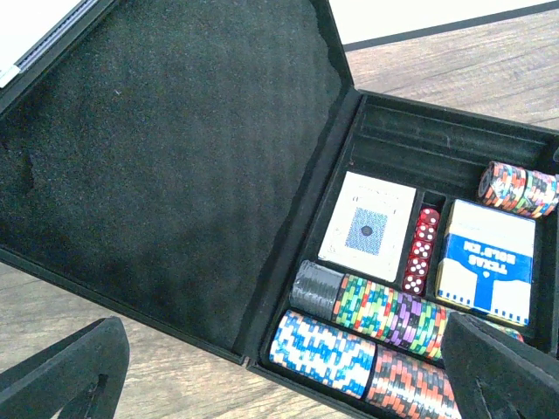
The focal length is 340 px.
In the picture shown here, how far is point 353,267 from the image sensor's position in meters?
0.28

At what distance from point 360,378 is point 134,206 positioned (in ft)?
0.59

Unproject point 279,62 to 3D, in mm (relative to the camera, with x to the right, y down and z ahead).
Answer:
(-3, -112, 255)

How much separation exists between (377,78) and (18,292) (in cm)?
45.2

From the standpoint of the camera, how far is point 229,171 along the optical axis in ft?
0.73

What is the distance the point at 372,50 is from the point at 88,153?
1.322ft

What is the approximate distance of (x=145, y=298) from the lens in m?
0.18

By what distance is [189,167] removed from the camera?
0.640ft

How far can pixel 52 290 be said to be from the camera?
0.32 metres

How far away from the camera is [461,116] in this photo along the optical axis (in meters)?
0.34

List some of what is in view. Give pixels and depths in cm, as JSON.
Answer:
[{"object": "blue boxed deck", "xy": [486, 262], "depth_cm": 27.2}, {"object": "card deck", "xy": [367, 228], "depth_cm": 29.5}]

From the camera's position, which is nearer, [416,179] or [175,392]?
[175,392]

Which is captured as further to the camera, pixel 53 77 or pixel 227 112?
pixel 227 112

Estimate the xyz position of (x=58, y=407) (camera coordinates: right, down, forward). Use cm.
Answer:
(-4.5, 3.9, 6.7)

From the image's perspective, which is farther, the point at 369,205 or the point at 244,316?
the point at 369,205

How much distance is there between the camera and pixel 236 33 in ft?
0.69

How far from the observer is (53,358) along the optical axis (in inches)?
2.68

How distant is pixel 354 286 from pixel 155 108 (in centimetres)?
18.1
